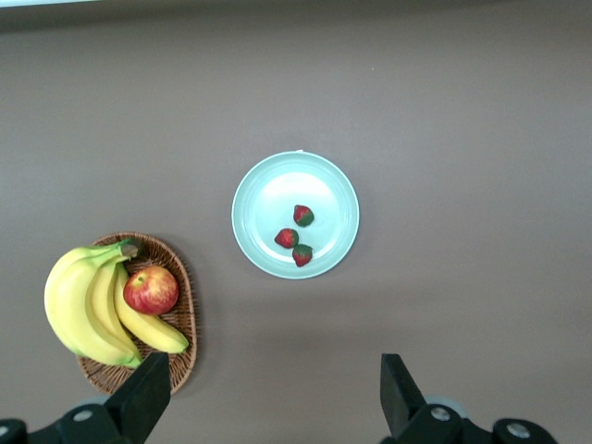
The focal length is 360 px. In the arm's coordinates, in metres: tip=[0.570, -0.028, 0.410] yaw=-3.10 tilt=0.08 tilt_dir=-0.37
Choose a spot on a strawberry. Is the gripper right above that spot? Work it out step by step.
Strawberry: pixel (302, 252)
Spot straight below the gripper: (311, 250)
Gap right in the picture ≈ -0.013 m
Gap up in the picture ≈ -0.001 m
Picture right, in the arm's axes = (cos(yaw), sin(yaw)) = (cos(-3.10), sin(-3.10)) = (-0.999, -0.042)
Picture up, in the arm's axes = (-sin(yaw), cos(yaw)) = (0.042, -0.999)
Move = gap right × picture right + gap up × picture up = -0.013 × (-0.999, -0.042) + (-0.001) × (0.042, -0.999) = (0.013, 0.002) m
New position = tip + move = (0.570, -0.028) + (0.013, 0.002) = (0.583, -0.026) m
Length of the move = √(0.013² + 0.002²) = 0.013 m
Lined up (within 0.02 m)? 0.013 < 0.02, so yes
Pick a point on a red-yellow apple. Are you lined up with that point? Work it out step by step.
Red-yellow apple: pixel (151, 290)
Spot straight below the gripper: (311, 250)
Gap right in the picture ≈ -0.236 m
Gap up in the picture ≈ -0.050 m
Picture right, in the arm's axes = (cos(yaw), sin(yaw)) = (cos(-3.10), sin(-3.10)) = (-0.999, -0.042)
Picture up, in the arm's axes = (-sin(yaw), cos(yaw)) = (0.042, -0.999)
Move = gap right × picture right + gap up × picture up = -0.236 × (-0.999, -0.042) + (-0.050) × (0.042, -0.999) = (0.234, 0.060) m
New position = tip + move = (0.570, -0.028) + (0.234, 0.060) = (0.804, 0.032) m
Length of the move = √(0.234² + 0.060²) = 0.242 m
Lined up (within 0.02 m)? 0.242 ≥ 0.02, so no
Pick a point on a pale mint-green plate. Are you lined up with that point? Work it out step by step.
Pale mint-green plate: pixel (289, 179)
Spot straight below the gripper: (311, 250)
Gap right in the picture ≈ -0.033 m
Gap up in the picture ≈ 0.111 m
Picture right, in the arm's axes = (cos(yaw), sin(yaw)) = (cos(-3.10), sin(-3.10)) = (-0.999, -0.042)
Picture up, in the arm's axes = (-sin(yaw), cos(yaw)) = (0.042, -0.999)
Move = gap right × picture right + gap up × picture up = -0.033 × (-0.999, -0.042) + 0.111 × (0.042, -0.999) = (0.038, -0.110) m
New position = tip + move = (0.570, -0.028) + (0.038, -0.110) = (0.608, -0.138) m
Length of the move = √(0.038² + (-0.110)²) = 0.116 m
Lined up (within 0.02 m)? 0.116 ≥ 0.02, so no
